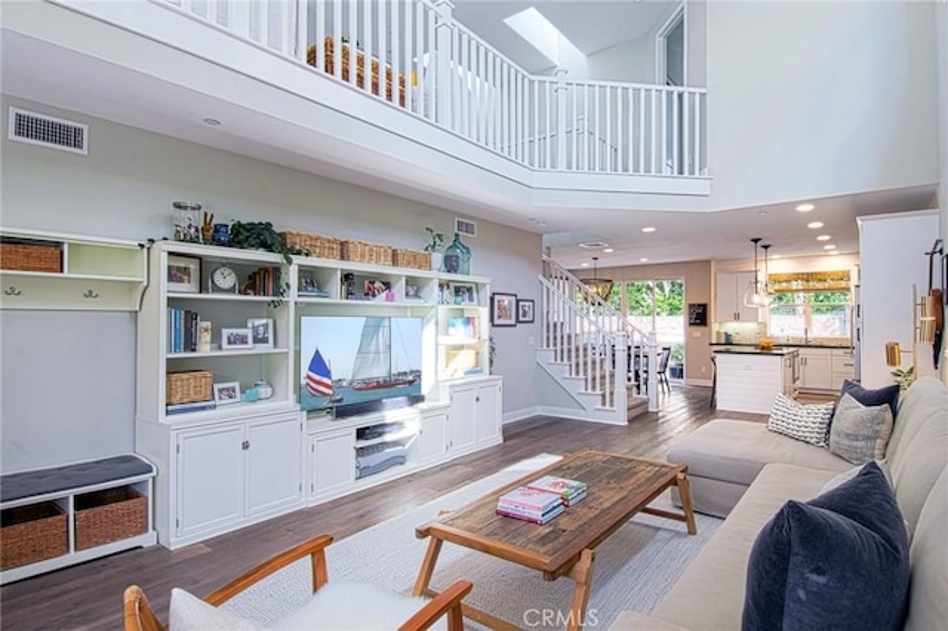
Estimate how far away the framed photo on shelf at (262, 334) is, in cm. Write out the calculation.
Edge pixels: (260, 318), (260, 348)
Real size ≈ 23.1 cm
Apparent size = 348 − 318 = 30 px
Focal length ≈ 500 px
Depth = focal length × real size / apparent size = 500 × 23.1 / 30 = 385.0 cm
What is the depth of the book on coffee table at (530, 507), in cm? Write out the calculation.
Edge pixels: (499, 497), (561, 512)
Real size ≈ 30.9 cm
Apparent size = √((561 − 499)² + (512 − 497)²) = 64 px
Depth = focal length × real size / apparent size = 500 × 30.9 / 64 = 241.4 cm
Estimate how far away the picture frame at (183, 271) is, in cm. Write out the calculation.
Edge pixels: (183, 255), (183, 292)
Real size ≈ 25.6 cm
Apparent size = 292 − 255 = 37 px
Depth = focal length × real size / apparent size = 500 × 25.6 / 37 = 345.9 cm
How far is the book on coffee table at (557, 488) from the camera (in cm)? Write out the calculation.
Edge pixels: (527, 484), (587, 492)
Real size ≈ 32.3 cm
Apparent size = √((587 − 527)² + (492 − 484)²) = 61 px
Depth = focal length × real size / apparent size = 500 × 32.3 / 61 = 264.8 cm
